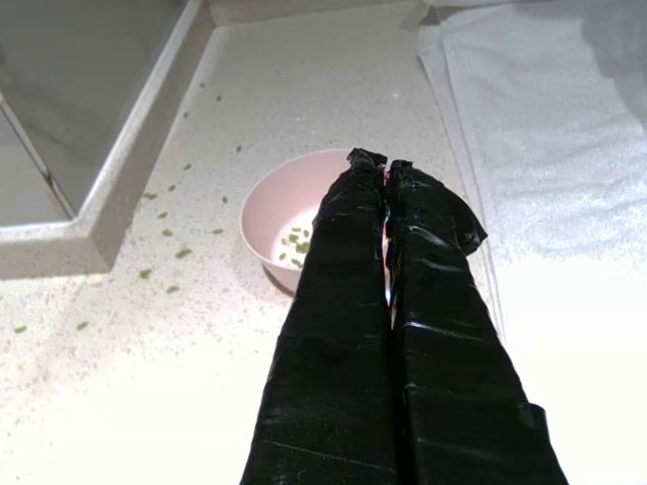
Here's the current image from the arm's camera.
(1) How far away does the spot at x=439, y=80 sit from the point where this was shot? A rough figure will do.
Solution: 0.59 m
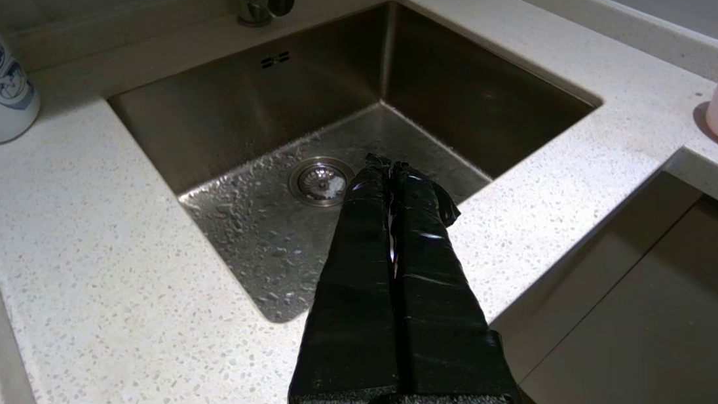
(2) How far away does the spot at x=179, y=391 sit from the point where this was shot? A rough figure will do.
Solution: 0.29 m
